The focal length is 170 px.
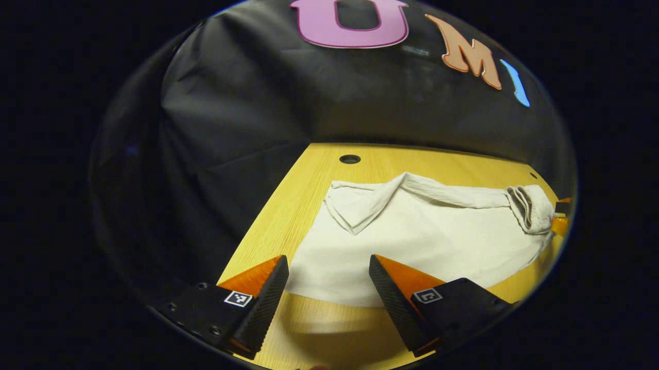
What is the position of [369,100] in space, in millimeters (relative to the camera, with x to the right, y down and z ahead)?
(108, -264, 370)

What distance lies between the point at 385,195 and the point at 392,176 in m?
0.14

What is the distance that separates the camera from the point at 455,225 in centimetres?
19.4

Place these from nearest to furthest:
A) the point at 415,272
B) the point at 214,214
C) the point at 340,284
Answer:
1. the point at 415,272
2. the point at 340,284
3. the point at 214,214

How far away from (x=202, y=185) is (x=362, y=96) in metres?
0.59

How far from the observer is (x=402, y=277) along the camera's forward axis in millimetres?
95

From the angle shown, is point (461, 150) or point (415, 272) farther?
point (461, 150)

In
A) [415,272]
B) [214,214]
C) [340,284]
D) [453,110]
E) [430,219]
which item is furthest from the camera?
[214,214]

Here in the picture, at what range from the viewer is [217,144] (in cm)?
40.2

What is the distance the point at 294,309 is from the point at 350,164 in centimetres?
36.7

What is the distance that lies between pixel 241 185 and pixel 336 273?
478 millimetres

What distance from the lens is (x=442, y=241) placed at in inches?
6.77

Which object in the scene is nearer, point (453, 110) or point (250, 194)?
point (453, 110)

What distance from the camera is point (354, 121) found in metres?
0.43

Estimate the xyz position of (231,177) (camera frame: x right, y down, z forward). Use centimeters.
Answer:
(-32.4, -4.1, 47.9)

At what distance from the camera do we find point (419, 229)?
7.87 inches

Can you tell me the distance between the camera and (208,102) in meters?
0.32

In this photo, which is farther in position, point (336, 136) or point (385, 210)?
point (336, 136)

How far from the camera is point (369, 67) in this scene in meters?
0.29

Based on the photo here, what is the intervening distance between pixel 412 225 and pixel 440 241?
51 millimetres

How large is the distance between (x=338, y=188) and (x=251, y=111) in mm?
346

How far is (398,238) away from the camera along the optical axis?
19.3cm

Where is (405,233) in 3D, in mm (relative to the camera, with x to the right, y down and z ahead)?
(104, 69, 200)
